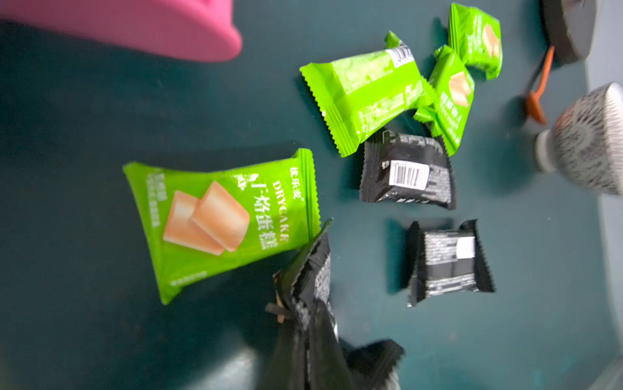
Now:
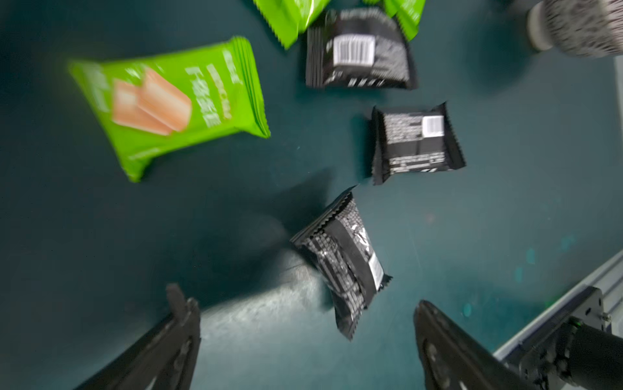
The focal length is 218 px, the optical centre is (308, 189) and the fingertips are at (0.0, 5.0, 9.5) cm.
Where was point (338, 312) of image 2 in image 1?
out of view
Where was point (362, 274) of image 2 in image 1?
out of view
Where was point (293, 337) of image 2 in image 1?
out of view
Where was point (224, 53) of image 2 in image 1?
[291, 169]
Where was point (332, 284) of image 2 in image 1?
out of view
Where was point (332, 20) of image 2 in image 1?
[390, 140]
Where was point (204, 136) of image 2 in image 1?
[256, 257]
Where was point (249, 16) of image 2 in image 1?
[312, 121]
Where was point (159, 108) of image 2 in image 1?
[216, 224]
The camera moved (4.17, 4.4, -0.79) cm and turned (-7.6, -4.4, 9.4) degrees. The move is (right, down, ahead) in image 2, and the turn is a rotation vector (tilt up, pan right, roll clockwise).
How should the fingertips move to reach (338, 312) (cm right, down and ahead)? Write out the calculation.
Same point in image 1: out of view, so can't triangulate
Depth: about 12.8 cm
Right of the camera: about 1.8 cm
Down from the camera: about 6.7 cm
From the fingertips = (right, down, depth) - fingertips = (1.8, 6.7, 12.8) - (0.0, 5.0, 9.5) = (1.8, 1.7, 3.3) cm
Between the fingers? no
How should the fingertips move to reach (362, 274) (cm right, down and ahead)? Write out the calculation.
Same point in image 1: out of view, so can't triangulate
Depth: about 12.6 cm
Right of the camera: about 3.2 cm
Down from the camera: about 4.6 cm
From the fingertips = (right, down, depth) - fingertips = (3.2, 4.6, 12.6) - (0.0, 5.0, 9.5) = (3.2, -0.4, 3.1) cm
Between the fingers? no
